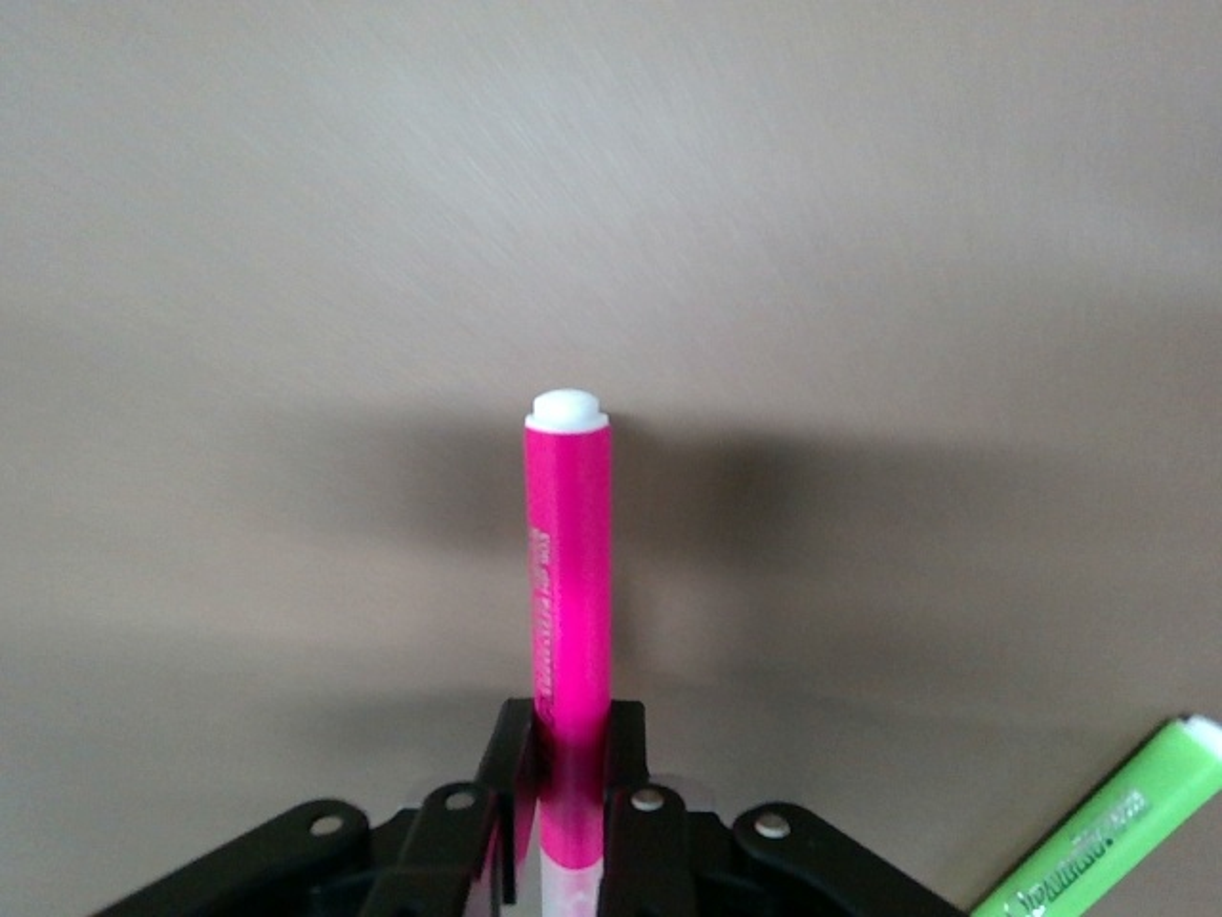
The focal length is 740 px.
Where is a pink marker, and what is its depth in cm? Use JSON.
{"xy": [566, 428], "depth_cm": 12.8}
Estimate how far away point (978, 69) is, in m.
0.150
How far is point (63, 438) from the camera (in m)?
0.168
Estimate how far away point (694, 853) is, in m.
0.112
